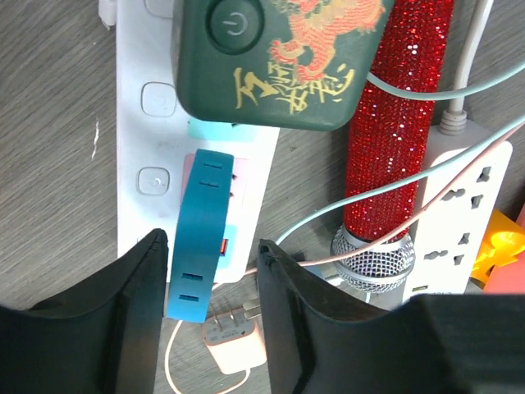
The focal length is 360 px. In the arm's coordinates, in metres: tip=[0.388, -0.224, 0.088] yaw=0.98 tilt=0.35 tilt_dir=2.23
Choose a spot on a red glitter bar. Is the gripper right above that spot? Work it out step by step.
Red glitter bar: at (390, 123)
Going straight down, the gripper lands at: (212, 241)
Error right in the picture ≈ 0.092 m
Error up in the picture ≈ 0.035 m
Picture right, in the arm's axes = (cos(yaw), sin(yaw)) = (cos(0.98), sin(0.98)) = (0.557, 0.830)
Picture up, in the arm's axes = (-sin(yaw), cos(yaw)) = (-0.830, 0.557)
Move = error right · picture right + error up · picture up = 0.092 · (0.557, 0.830) + 0.035 · (-0.830, 0.557) = (0.022, 0.096) m
Target = tip + move = (0.388, -0.224) + (0.022, 0.096) = (0.410, -0.128) m
Distance to move = √(0.022² + 0.096²) = 0.098 m
Lined up (within 0.02 m)? 0.098 ≥ 0.02, so no
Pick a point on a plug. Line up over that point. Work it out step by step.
Plug: at (233, 340)
Going straight down, the gripper lands at: (212, 241)
Error right in the picture ≈ 0.021 m
Error up in the picture ≈ -0.138 m
Picture right, in the arm's axes = (cos(yaw), sin(yaw)) = (cos(0.98), sin(0.98)) = (0.557, 0.830)
Picture up, in the arm's axes = (-sin(yaw), cos(yaw)) = (-0.830, 0.557)
Move = error right · picture right + error up · picture up = 0.021 · (0.557, 0.830) + (-0.138) · (-0.830, 0.557) = (0.126, -0.059) m
Target = tip + move = (0.388, -0.224) + (0.126, -0.059) = (0.514, -0.283) m
Distance to move = √(0.126² + (-0.059)²) = 0.139 m
Lined up before moving (within 0.02 m)? 0.139 ≥ 0.02, so no
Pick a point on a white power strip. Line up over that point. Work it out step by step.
White power strip: at (160, 135)
Going straight down, the gripper lands at: (212, 241)
Error right in the picture ≈ -0.020 m
Error up in the picture ≈ 0.031 m
Picture right, in the arm's axes = (cos(yaw), sin(yaw)) = (cos(0.98), sin(0.98)) = (0.557, 0.830)
Picture up, in the arm's axes = (-sin(yaw), cos(yaw)) = (-0.830, 0.557)
Move = error right · picture right + error up · picture up = -0.020 · (0.557, 0.830) + 0.031 · (-0.830, 0.557) = (-0.037, 0.001) m
Target = tip + move = (0.388, -0.224) + (-0.037, 0.001) = (0.351, -0.223) m
Distance to move = √((-0.037)² + 0.001²) = 0.037 m
Lined up before moving (within 0.02 m)? 0.037 ≥ 0.02, so no
